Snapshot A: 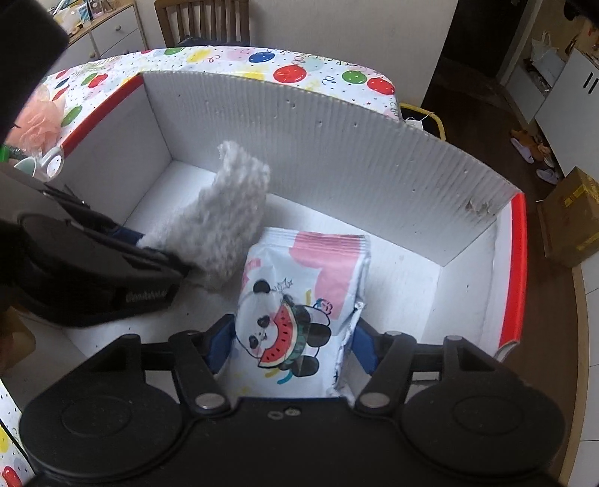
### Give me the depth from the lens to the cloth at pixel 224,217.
0.159 m

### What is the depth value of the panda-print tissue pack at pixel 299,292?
0.135 m

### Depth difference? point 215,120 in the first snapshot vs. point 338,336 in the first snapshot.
0.059 m

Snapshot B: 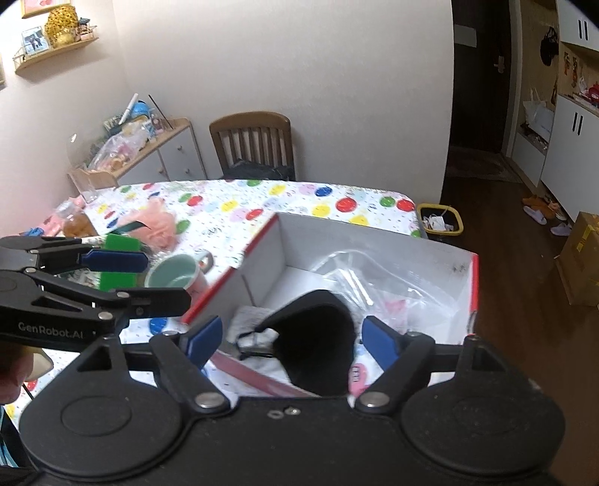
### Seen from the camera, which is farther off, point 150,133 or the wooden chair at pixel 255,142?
The wooden chair at pixel 255,142

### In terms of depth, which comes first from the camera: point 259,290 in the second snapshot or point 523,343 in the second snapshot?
Point 259,290 in the second snapshot

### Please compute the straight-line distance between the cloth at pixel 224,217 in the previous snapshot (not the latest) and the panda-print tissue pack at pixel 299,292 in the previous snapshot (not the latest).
0.064 m

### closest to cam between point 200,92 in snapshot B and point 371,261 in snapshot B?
Point 371,261 in snapshot B

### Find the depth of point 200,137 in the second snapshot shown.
1.369 m

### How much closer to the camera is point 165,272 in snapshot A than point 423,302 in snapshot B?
0.247 m

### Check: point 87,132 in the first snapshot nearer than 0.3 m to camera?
Yes

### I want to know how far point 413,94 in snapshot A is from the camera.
0.988 m

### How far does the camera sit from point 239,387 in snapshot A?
0.130 m

